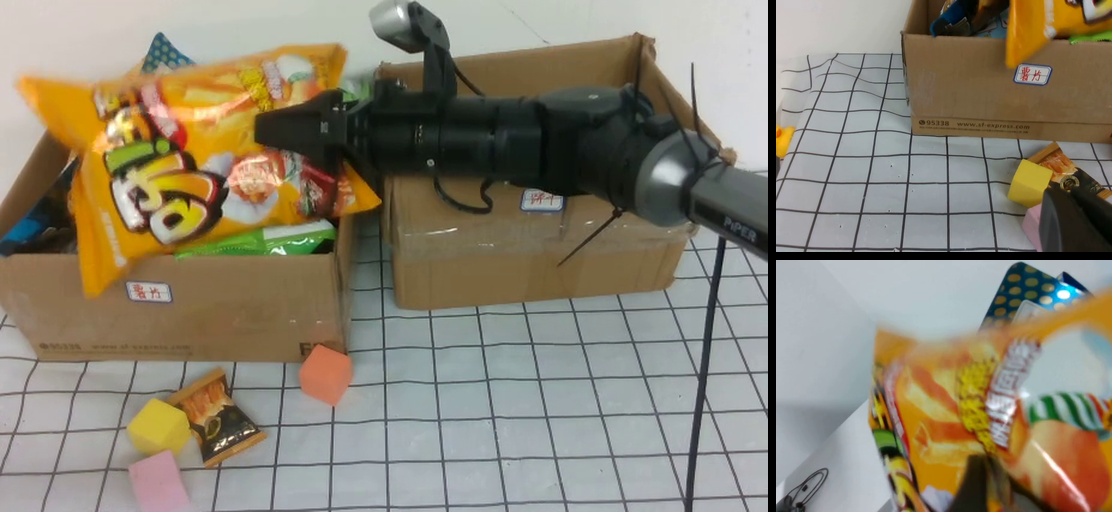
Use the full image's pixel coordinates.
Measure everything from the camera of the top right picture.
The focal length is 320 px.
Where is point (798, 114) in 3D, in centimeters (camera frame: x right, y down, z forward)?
(-22.7, -2.5, 50.8)

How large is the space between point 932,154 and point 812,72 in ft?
0.95

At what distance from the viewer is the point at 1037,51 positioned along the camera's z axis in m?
0.33

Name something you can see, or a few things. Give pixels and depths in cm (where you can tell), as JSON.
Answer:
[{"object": "yellow toy", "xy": [782, 140]}, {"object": "small orange-and-black snack packet", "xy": [1059, 163], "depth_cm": 37.6}]

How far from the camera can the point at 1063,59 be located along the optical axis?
1.096ft

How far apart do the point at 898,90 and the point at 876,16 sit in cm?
13.3

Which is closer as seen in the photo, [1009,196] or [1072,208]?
[1072,208]

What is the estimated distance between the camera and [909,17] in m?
0.36

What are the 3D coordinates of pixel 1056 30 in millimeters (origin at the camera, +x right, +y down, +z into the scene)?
(110, -96, 308)

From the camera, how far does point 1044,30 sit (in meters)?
0.30

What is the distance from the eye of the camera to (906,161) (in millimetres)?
409

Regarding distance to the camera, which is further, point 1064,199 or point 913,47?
point 913,47

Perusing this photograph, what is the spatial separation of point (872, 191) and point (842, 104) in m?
0.17

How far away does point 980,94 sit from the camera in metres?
0.38

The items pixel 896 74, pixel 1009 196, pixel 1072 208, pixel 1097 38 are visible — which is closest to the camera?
pixel 1072 208

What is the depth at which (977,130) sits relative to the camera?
426 mm

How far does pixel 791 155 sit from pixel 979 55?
0.884 feet

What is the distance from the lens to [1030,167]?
357 mm
